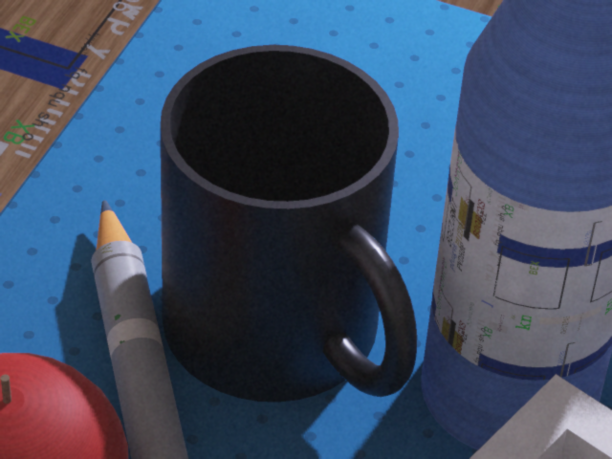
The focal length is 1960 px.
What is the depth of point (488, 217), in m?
0.567
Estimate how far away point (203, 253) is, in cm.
60.7
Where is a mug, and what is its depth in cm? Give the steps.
Pixel: (278, 262)
Endpoints: (274, 45), (293, 399)
Size in the image = sqrt((293 - 274)^2 + (399 - 45)^2) = 355 px
Actual size: about 11.7 cm
Distance from the camera = focal length * actual size / size in the image = 1960 * 11.7 / 355 = 64.6 cm
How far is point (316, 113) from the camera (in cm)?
64.7
